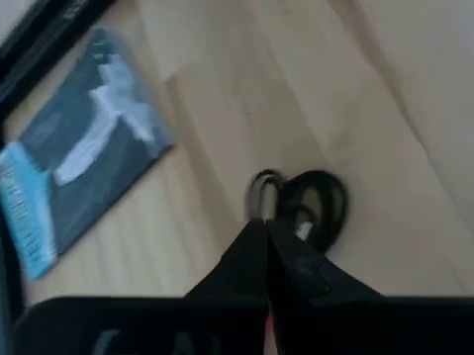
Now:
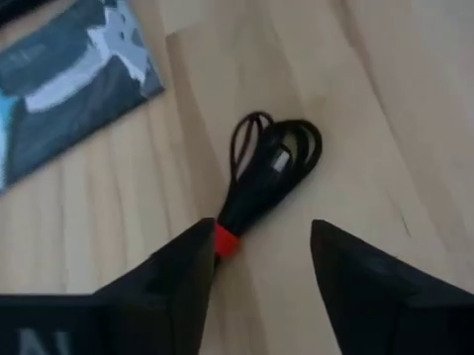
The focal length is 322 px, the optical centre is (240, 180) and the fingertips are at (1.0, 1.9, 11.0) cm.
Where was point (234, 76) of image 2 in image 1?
[240, 121]
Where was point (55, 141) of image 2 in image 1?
[88, 211]
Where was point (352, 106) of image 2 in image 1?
[381, 142]
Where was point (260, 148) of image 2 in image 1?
[281, 208]
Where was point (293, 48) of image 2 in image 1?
[300, 77]
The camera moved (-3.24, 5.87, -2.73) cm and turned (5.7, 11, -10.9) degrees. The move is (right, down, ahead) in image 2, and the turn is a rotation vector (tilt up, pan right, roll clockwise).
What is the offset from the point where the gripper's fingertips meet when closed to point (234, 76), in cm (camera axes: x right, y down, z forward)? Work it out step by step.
Match in image 1: (240, 121)
Lens distortion: small
With the camera's turn undone = (240, 121) rotated by (-5.7, -11, 10.9) degrees = (186, 148)
Disparity in y = 148 - 76 = 72 px
Pixels from centre = 148 - 180 = -32 px
Depth = (focal length * move down - pixels from centre * move ahead) / disparity = (322 * 5.87 - (-32) * (-2.73)) / 72 = (1890.14 - 87.36) / 72 = 1802.78 / 72 = 25.0 cm
Right of the camera = (x - centre x) * depth / focal length = (234 - 240) * 25.0 / 322 = -0.5 cm
Down from the camera = (y - centre y) * depth / focal length = (76 - 180) * 25.0 / 322 = -8.1 cm
Offset = (right, down, depth) - fingertips = (-0.5, -8.1, 25.0) - (1.0, 1.9, 11.0) = (-1.5, -10.0, 14.0) cm
Between the fingers? no
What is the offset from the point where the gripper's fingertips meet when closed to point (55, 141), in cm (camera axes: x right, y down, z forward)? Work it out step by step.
Match in image 1: (88, 211)
Lens distortion: small
With the camera's turn undone = (88, 211) rotated by (-5.7, -11, 10.9) degrees = (-5, 210)
Disparity in y = 210 - 141 = 69 px
Pixels from centre = 210 - 180 = 30 px
Depth = (focal length * move down - pixels from centre * move ahead) / disparity = (322 * 5.87 - 30 * (-2.73)) / 69 = (1890.14 - (-81.9)) / 69 = 1972.04 / 69 = 28.6 cm
Right of the camera = (x - centre x) * depth / focal length = (55 - 240) * 28.6 / 322 = -16.4 cm
Down from the camera = (y - centre y) * depth / focal length = (141 - 180) * 28.6 / 322 = -3.5 cm
Offset = (right, down, depth) - fingertips = (-16.4, -3.5, 28.6) - (1.0, 1.9, 11.0) = (-17.4, -5.4, 17.6) cm
Between the fingers? no
